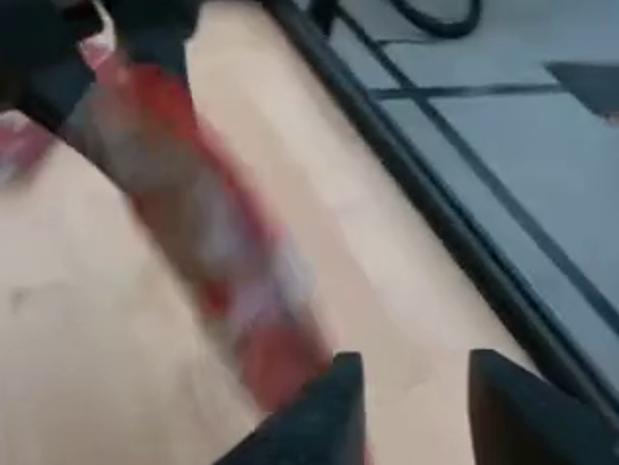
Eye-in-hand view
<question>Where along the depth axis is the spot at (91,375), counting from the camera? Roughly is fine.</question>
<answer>29 centimeters</answer>
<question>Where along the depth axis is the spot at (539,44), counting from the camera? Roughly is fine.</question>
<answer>287 centimeters</answer>
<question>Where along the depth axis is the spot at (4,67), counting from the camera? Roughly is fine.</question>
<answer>18 centimeters</answer>
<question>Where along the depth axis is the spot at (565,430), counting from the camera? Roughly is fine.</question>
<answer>7 centimeters</answer>
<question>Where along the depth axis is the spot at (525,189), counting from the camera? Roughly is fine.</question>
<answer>201 centimeters</answer>
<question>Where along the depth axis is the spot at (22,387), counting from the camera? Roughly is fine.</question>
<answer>28 centimeters</answer>
